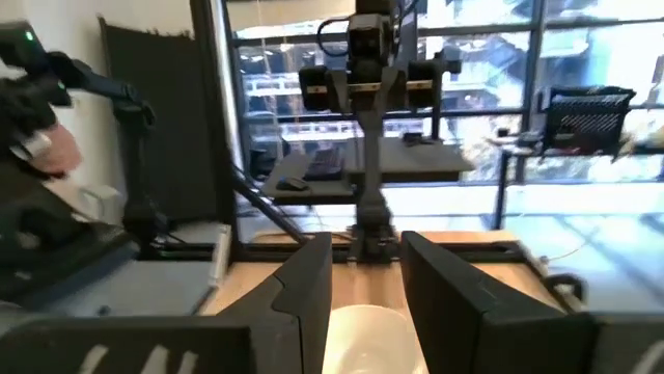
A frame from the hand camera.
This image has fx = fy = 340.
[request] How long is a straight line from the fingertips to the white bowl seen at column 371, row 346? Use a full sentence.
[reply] From the end effector fingertips to the white bowl seen at column 371, row 346 it is 40.9 centimeters.
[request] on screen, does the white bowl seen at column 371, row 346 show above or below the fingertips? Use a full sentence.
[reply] The white bowl seen at column 371, row 346 appears below the fingertips in the picture.
